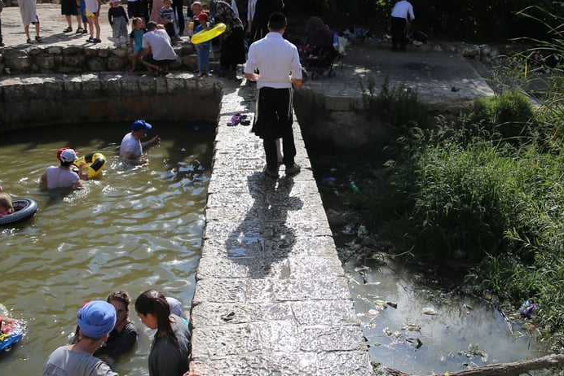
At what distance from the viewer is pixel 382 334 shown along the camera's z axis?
6216mm

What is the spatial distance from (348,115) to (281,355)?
21.7 ft

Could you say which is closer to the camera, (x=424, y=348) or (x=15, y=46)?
(x=424, y=348)

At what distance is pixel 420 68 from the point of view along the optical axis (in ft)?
41.9

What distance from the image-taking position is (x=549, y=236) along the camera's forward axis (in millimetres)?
6061

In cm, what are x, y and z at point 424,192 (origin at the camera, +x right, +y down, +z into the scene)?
(174, 5, 774)

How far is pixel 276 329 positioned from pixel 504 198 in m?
3.94

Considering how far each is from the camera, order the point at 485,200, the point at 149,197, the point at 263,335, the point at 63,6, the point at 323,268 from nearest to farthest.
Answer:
the point at 263,335 < the point at 323,268 < the point at 485,200 < the point at 149,197 < the point at 63,6

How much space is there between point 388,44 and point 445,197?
25.9 feet

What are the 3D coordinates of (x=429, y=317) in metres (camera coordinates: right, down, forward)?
(1.50, 1.31, 6.44)

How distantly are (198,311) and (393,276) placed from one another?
3018mm

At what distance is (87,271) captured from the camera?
7.23 metres

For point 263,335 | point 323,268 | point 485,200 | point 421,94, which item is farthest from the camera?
point 421,94

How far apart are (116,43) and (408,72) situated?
5.78 metres

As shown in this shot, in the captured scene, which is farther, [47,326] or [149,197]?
[149,197]

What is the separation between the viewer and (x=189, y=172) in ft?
32.4

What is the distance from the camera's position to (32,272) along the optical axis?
7266mm

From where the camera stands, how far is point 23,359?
5954 mm

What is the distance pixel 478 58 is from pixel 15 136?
9481 mm

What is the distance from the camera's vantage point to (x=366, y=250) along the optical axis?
7.75 metres

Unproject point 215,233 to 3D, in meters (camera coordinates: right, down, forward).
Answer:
(-0.61, 0.43, 6.07)

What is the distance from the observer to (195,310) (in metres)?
4.89

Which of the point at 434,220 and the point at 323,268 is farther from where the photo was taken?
the point at 434,220
